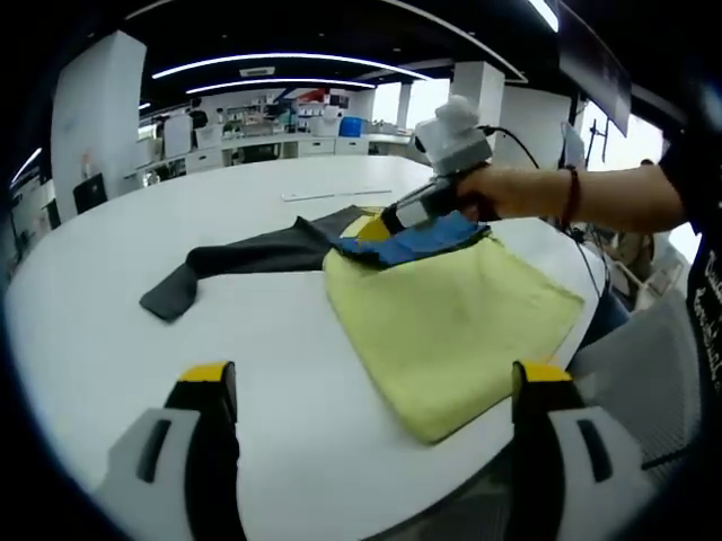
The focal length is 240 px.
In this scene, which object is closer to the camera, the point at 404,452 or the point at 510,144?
the point at 404,452

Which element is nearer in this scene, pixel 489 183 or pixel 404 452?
pixel 404 452

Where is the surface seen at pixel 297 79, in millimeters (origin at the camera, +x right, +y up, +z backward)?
(-2087, 5252, -4943)

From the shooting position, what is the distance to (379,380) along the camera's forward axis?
0.188 metres

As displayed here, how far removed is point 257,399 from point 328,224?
12.72 inches

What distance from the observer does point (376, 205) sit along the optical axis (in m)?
0.540

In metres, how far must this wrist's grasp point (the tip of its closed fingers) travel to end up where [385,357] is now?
0.092

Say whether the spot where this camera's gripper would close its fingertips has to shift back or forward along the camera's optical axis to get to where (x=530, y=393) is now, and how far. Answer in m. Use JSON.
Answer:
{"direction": "back", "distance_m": 0.058}

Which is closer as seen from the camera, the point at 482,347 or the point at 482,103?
the point at 482,347

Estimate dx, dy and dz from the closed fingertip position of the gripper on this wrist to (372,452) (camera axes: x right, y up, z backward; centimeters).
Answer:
(0.3, -8.5, -1.1)

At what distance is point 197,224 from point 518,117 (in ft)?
18.522

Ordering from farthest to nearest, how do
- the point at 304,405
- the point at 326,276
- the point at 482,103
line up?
1. the point at 482,103
2. the point at 326,276
3. the point at 304,405

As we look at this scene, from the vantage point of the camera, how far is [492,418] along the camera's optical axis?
0.157 meters

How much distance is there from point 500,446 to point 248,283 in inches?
12.79

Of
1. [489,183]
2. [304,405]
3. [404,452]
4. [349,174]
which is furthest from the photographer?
[349,174]

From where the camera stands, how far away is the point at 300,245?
339 mm

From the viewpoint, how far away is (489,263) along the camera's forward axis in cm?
36.8

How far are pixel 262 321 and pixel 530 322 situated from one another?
0.324 metres

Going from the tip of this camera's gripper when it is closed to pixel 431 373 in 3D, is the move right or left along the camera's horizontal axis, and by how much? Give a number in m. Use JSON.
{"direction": "right", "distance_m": 0.056}

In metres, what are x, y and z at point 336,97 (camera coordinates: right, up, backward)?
(-0.771, 3.736, -4.286)

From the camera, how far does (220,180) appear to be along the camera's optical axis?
2.258 feet

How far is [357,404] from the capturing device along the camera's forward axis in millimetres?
169

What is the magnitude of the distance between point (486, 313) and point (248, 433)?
28.0cm

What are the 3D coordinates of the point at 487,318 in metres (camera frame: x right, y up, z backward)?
(0.140, -0.063, -0.260)

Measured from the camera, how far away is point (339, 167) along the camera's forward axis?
87.5cm

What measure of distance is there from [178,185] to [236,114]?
612.2cm

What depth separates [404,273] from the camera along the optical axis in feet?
1.059
